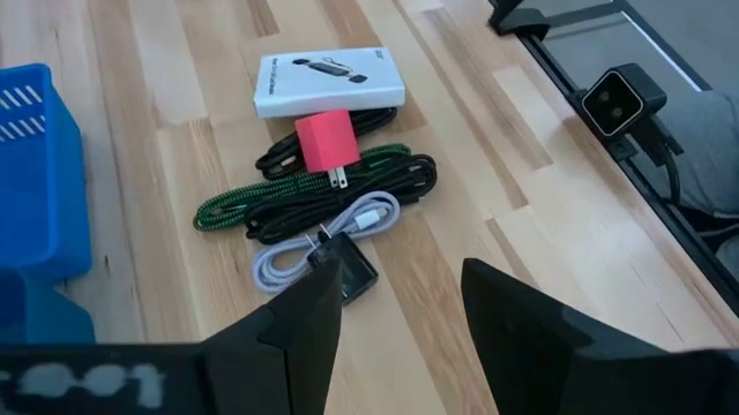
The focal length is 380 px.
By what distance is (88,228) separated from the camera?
0.868ft

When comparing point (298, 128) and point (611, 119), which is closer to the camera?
point (298, 128)

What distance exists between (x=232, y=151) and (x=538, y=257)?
0.847 ft

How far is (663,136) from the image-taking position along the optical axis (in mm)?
295

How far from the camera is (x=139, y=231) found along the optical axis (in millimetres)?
273

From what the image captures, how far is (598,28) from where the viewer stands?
1789mm

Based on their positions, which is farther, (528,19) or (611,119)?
(528,19)

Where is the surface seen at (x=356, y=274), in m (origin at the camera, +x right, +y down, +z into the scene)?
(-0.010, 0.041, 0.239)

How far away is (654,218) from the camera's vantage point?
0.309 meters

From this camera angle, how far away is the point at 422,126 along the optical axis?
1.092ft

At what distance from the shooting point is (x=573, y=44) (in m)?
1.721

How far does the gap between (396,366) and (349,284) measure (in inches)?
2.55

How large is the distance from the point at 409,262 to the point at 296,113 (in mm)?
143

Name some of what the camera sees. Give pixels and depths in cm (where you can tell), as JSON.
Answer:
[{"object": "red plug", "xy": [329, 142], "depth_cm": 25.8}, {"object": "white cable", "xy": [385, 211]}]

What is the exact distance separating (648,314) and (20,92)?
485 millimetres

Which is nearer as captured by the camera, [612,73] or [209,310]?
[209,310]

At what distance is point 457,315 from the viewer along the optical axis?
264 mm

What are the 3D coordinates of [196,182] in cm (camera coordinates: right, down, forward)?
(-13.8, -2.2, 29.3)
